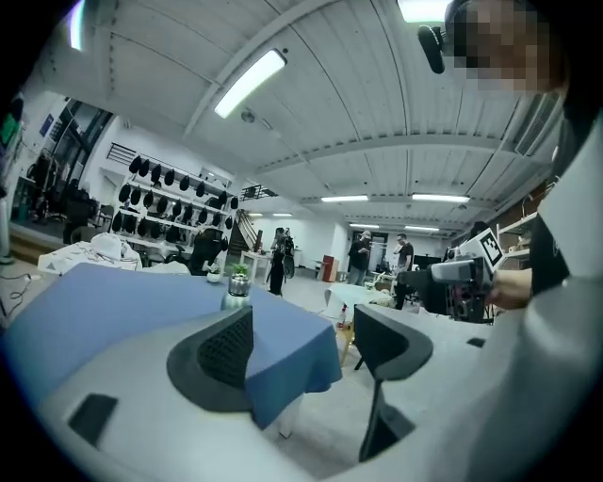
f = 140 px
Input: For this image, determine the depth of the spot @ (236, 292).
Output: Maybe 0.29 metres.
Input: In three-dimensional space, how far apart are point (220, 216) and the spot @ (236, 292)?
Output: approx 2.79 metres
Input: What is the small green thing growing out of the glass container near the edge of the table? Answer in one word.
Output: Plant
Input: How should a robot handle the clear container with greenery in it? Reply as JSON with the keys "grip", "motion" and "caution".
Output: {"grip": "gently around the sides of the container, not by the leaves", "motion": "slow and upright", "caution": "it may be breakable and could spill if tipped"}
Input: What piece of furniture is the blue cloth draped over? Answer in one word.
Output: Table
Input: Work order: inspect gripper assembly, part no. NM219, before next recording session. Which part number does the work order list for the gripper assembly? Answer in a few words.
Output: Part no. NM219
